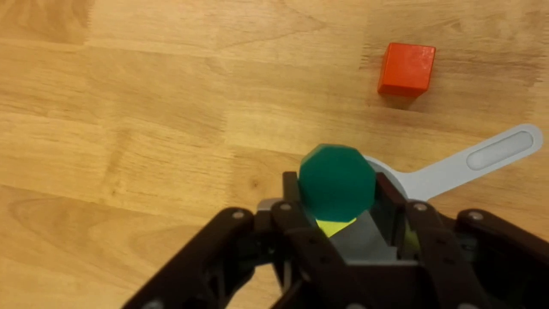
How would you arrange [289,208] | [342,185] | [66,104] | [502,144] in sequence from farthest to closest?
[66,104] → [502,144] → [342,185] → [289,208]

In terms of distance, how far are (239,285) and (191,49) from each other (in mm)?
240

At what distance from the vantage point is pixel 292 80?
27.6 cm

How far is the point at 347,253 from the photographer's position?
0.857ft

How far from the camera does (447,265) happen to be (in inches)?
3.37

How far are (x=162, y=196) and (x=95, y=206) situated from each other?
0.242 feet

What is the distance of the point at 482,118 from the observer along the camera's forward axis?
247 mm

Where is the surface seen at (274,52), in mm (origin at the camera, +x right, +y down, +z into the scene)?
(-1, -92, 279)

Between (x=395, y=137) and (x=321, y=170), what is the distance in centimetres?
13.0

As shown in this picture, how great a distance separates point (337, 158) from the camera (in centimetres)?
15.5

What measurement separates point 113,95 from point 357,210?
0.266m

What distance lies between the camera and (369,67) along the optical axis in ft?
0.865

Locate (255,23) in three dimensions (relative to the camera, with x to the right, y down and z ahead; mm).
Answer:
(-18, -119, 282)

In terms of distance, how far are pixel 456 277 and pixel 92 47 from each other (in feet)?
1.167

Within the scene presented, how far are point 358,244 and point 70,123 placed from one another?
0.990ft

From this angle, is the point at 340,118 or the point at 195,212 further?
the point at 195,212

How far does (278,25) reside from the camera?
0.914 ft

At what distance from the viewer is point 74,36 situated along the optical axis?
1.044ft

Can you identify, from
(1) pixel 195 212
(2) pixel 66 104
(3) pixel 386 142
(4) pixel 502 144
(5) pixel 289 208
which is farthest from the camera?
(2) pixel 66 104

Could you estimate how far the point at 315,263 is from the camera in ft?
0.285

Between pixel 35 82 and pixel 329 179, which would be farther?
pixel 35 82

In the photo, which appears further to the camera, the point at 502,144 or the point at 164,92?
the point at 164,92

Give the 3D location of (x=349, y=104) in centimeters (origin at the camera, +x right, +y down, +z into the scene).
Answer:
(6.2, -4.4, 26.7)
